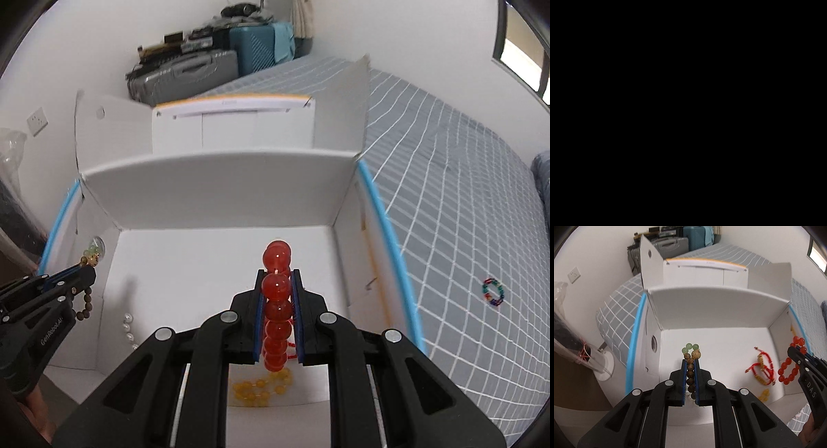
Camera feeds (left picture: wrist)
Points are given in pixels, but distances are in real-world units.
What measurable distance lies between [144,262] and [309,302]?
25.0 centimetres

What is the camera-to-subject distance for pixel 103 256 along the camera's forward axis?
0.217m

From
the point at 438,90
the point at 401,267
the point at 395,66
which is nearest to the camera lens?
the point at 401,267

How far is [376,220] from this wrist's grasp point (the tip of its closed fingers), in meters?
0.093

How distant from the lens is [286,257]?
0.106 metres

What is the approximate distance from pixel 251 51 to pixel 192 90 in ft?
1.088

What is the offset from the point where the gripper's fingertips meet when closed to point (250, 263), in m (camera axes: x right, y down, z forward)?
(-0.038, 0.010, 0.123)

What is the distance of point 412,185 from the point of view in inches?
14.44

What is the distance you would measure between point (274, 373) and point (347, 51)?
4.309 feet

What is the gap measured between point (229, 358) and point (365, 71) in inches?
10.12

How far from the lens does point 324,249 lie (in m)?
0.267

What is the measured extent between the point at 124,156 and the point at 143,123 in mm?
101

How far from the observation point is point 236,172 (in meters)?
0.205

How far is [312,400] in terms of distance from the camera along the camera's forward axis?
16.1 centimetres

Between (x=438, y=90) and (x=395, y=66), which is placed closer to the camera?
(x=438, y=90)

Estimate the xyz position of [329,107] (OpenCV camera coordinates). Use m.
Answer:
(0.078, -0.186, 0.294)

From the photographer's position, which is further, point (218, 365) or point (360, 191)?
point (360, 191)

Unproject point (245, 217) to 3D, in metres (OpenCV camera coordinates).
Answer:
(-0.044, -0.009, 0.265)

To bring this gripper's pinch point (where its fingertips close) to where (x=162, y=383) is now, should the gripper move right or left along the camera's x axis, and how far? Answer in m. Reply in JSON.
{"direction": "left", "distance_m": 0.036}

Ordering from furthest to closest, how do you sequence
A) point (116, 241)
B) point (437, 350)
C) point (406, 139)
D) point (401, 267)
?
point (406, 139) > point (116, 241) > point (437, 350) > point (401, 267)

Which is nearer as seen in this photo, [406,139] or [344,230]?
[344,230]

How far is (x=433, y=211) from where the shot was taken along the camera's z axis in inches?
12.87

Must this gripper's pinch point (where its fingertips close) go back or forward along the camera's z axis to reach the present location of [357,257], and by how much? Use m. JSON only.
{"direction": "forward", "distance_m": 0.076}

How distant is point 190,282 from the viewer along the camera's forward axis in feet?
0.765

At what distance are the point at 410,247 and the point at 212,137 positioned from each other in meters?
0.403

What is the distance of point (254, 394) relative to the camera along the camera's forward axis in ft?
0.538

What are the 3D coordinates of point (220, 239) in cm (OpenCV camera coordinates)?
(-8.0, 1.8, 27.0)
